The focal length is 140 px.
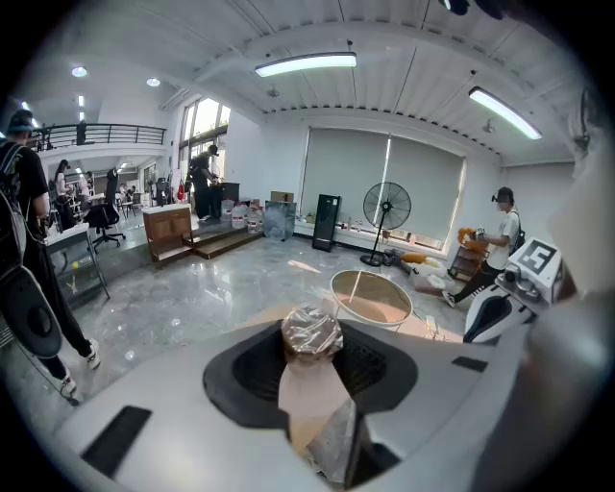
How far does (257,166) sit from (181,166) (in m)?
4.665

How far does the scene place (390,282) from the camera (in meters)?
1.127

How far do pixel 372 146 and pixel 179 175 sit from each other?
6.967 meters

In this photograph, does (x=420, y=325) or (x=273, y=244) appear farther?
(x=273, y=244)

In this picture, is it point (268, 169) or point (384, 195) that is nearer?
point (384, 195)

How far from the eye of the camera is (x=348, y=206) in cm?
312.7

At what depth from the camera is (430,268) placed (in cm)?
203.6

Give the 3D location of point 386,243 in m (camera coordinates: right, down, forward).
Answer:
(1.717, -0.045, 2.893)

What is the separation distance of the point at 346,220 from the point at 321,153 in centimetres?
165.3

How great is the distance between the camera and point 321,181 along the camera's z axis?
10.345 feet

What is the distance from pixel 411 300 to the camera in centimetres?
160.9

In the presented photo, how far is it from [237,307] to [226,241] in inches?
61.47

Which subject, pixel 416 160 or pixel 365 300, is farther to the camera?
pixel 416 160

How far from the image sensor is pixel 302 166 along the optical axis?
3.133 m

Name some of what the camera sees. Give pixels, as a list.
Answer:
- small container [310, 334]

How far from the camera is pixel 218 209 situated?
311.7 centimetres

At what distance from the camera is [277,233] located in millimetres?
3106

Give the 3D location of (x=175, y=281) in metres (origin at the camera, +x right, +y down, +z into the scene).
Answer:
(-1.579, 0.426, 1.365)
